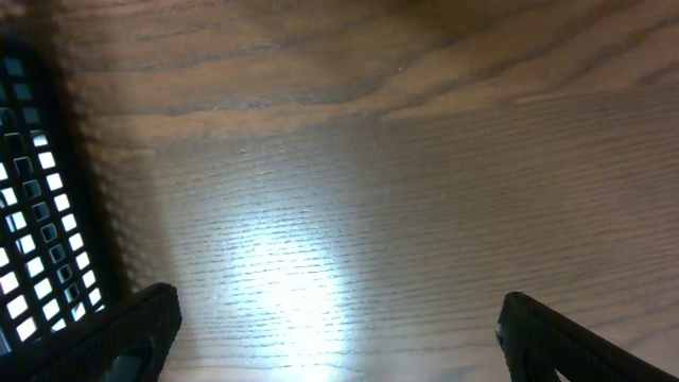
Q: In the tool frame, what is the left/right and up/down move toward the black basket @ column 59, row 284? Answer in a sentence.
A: Go 149mm to the left and 51mm down.
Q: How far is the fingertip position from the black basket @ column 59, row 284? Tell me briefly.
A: About 173mm.
